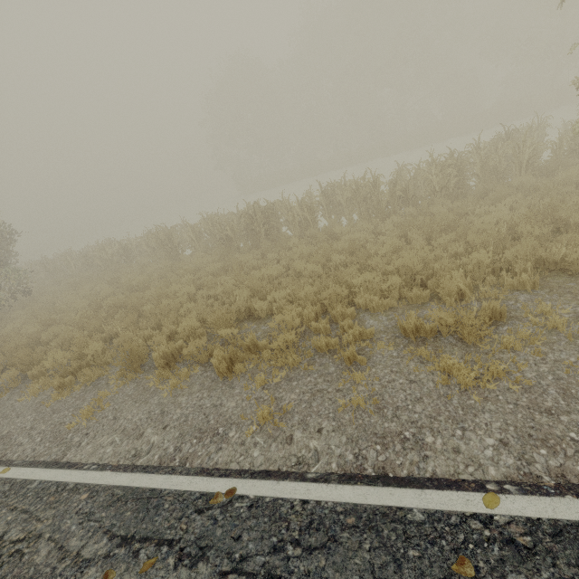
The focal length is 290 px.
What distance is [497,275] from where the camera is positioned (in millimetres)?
5793

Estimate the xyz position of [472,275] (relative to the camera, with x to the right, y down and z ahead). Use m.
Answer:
(3.73, -0.29, 5.90)

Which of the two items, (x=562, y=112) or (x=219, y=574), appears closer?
(x=219, y=574)

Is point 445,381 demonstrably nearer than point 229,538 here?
No

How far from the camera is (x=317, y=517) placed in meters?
2.67

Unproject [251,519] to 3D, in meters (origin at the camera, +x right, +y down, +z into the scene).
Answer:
(-0.37, 2.24, 2.82)

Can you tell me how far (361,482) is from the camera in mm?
2865

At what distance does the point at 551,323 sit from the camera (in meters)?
3.97

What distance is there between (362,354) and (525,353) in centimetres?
212

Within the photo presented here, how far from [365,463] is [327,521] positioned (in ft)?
2.33

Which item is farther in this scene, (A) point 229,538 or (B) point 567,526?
(A) point 229,538

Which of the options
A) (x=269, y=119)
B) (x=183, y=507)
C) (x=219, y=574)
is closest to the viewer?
(x=219, y=574)

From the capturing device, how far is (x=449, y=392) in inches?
142

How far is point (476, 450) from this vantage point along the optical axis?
2.91m

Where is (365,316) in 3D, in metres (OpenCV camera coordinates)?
(1.48, 0.52, 5.66)

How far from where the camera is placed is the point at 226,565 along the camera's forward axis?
8.29 ft

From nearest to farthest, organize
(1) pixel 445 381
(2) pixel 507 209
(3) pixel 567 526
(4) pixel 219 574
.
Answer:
(3) pixel 567 526
(4) pixel 219 574
(1) pixel 445 381
(2) pixel 507 209

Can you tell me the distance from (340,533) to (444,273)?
4.61m

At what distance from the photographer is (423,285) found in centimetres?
633

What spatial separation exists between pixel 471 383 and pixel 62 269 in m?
25.2

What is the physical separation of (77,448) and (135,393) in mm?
1175

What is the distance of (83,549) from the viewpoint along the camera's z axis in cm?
302
